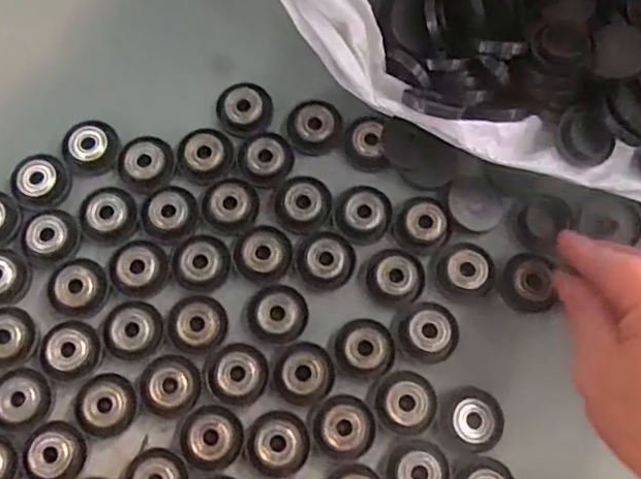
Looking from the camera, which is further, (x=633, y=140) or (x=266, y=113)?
(x=266, y=113)

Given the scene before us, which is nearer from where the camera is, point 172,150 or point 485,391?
point 485,391

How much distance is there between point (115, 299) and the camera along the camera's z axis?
1.111 ft

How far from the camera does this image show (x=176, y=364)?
325 mm

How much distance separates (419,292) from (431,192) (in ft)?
0.190

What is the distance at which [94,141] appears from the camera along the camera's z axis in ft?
1.172

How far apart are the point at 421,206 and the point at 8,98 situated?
0.818 ft

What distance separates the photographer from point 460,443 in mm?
319

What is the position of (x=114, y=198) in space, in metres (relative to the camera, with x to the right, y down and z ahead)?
(-0.114, -0.023, 0.347)

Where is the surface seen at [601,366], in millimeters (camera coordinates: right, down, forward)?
(115, 52, 259)

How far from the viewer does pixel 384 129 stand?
35.4 cm

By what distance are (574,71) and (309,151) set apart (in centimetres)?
14.9

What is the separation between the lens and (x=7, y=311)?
0.332 metres

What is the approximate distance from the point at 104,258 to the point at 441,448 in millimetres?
205

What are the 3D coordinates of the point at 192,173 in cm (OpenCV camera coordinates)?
(-7.3, -3.7, 35.7)

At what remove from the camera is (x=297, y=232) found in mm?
352

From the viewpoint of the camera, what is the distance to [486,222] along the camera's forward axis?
35.2 centimetres

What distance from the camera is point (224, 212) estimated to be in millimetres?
348

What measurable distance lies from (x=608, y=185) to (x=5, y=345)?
0.331 meters

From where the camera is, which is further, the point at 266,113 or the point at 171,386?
the point at 266,113

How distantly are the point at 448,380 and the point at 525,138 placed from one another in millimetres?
136
